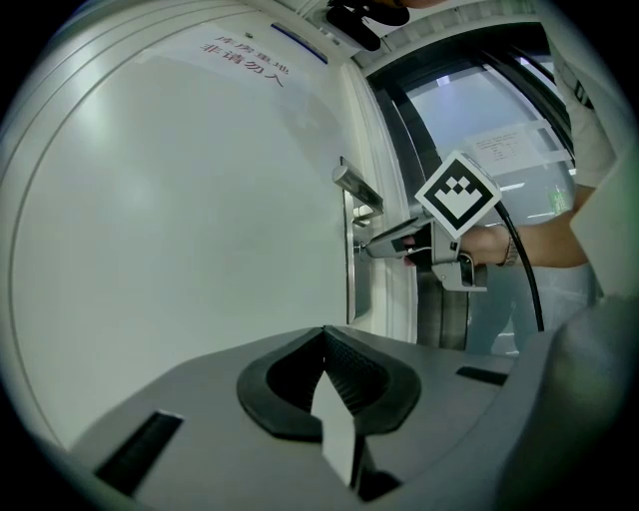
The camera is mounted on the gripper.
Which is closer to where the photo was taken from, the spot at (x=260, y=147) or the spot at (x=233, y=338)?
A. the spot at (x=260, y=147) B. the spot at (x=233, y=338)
B. the spot at (x=233, y=338)
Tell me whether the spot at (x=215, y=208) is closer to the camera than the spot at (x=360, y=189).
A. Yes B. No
A. Yes
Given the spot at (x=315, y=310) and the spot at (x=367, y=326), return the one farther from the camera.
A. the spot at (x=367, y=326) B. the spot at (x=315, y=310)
A. the spot at (x=367, y=326)
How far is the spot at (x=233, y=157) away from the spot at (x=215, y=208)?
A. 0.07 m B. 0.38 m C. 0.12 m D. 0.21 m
A. 0.07 m
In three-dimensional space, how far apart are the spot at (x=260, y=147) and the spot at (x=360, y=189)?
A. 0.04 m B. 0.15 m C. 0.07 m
B. 0.15 m
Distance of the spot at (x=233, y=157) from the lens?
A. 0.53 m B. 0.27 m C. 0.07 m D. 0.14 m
D. 0.14 m
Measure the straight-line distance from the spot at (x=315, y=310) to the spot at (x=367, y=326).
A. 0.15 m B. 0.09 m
A. 0.15 m
